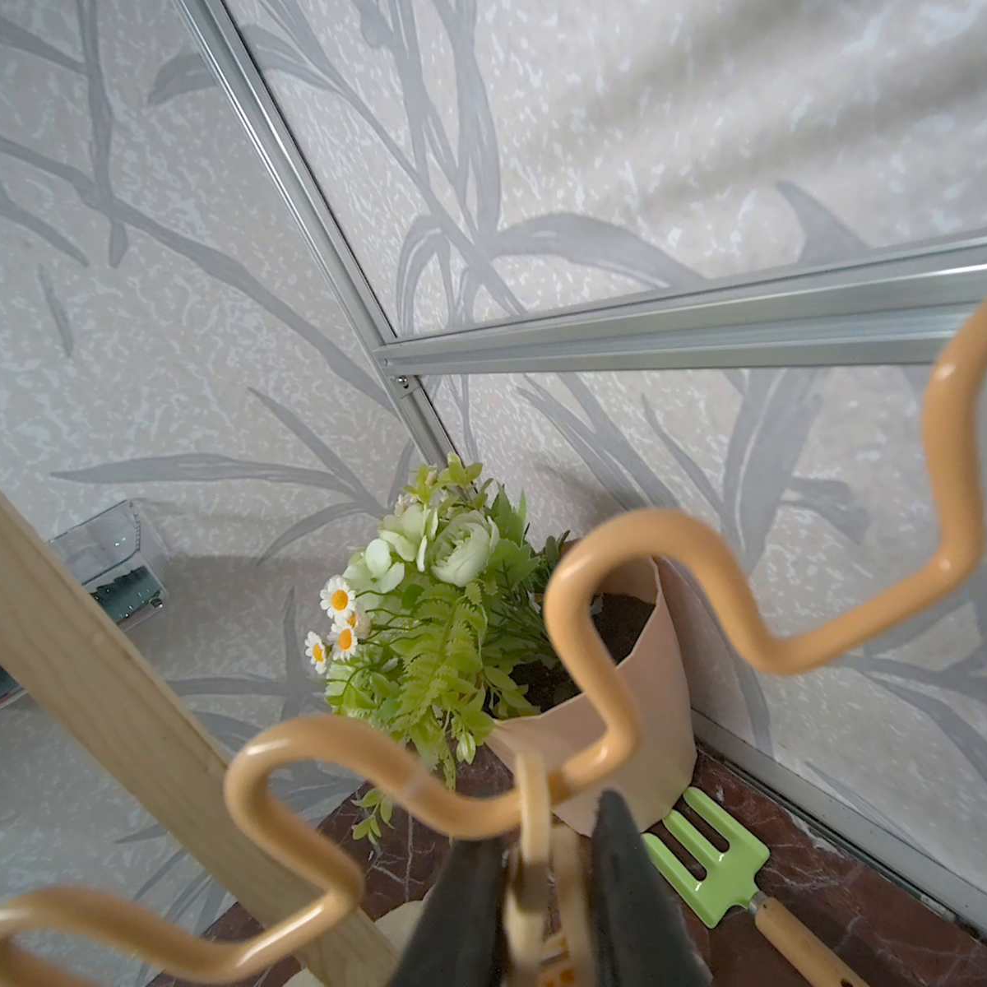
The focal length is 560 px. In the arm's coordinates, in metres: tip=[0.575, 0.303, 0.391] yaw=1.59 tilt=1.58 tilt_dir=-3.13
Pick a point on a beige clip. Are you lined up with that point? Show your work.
Beige clip: pixel (532, 846)
Going straight down, the gripper lands at: (546, 813)
Offset right in the picture ≈ 0.005 m, ignoring height (the point only appears left of the landing spot because of the viewpoint)
Offset up in the picture ≈ -0.015 m
Picture right, in the arm's axes = (cos(yaw), sin(yaw)) = (cos(1.59), sin(1.59)) = (-0.019, 1.000)
Picture up, in the arm's axes = (-sin(yaw), cos(yaw)) = (-1.000, -0.019)
Move = offset right × picture right + offset up × picture up = 0.005 × (-0.019, 1.000) + (-0.015) × (-1.000, -0.019) = (0.015, 0.005) m
New position = tip + move = (0.575, 0.303) + (0.015, 0.005) = (0.590, 0.308) m
Length of the move = √(0.015² + 0.005²) = 0.016 m
Lined up (within 0.02 m)? 0.016 < 0.02, so yes
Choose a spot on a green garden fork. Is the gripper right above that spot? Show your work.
Green garden fork: pixel (707, 859)
Going straight down, the gripper lands at: (546, 813)
Offset right in the picture ≈ -0.022 m, ignoring height (the point only appears right of the landing spot because of the viewpoint)
Offset up in the picture ≈ 0.213 m, ignoring height (the point only appears below the landing spot because of the viewpoint)
Picture right, in the arm's axes = (cos(yaw), sin(yaw)) = (cos(1.59), sin(1.59)) = (-0.019, 1.000)
Picture up, in the arm's axes = (-sin(yaw), cos(yaw)) = (-1.000, -0.019)
Move = offset right × picture right + offset up × picture up = -0.022 × (-0.019, 1.000) + 0.213 × (-1.000, -0.019) = (-0.213, -0.026) m
New position = tip + move = (0.575, 0.303) + (-0.213, -0.026) = (0.362, 0.277) m
Length of the move = √((-0.213)² + (-0.026)²) = 0.215 m
Lined up (within 0.02 m)? 0.215 ≥ 0.02, so no
